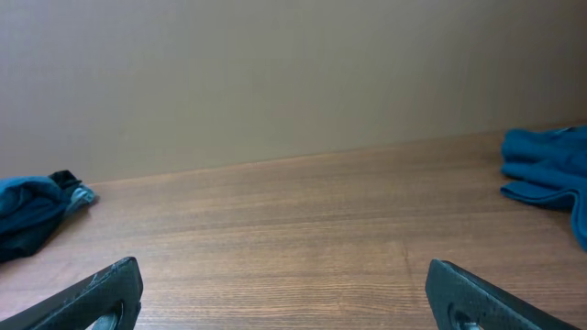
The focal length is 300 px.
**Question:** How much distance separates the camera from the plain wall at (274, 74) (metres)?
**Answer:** 0.546m.

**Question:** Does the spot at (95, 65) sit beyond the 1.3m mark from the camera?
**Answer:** No.

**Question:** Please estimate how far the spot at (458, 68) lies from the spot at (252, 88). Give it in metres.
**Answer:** 0.363m.

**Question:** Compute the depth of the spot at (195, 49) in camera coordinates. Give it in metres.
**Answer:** 0.538m.

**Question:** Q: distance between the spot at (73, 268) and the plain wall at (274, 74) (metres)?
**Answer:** 0.441m.

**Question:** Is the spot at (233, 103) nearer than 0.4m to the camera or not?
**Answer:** No.

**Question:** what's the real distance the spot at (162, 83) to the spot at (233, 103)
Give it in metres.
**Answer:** 0.143m.

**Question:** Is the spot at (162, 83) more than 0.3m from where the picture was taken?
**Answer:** Yes.

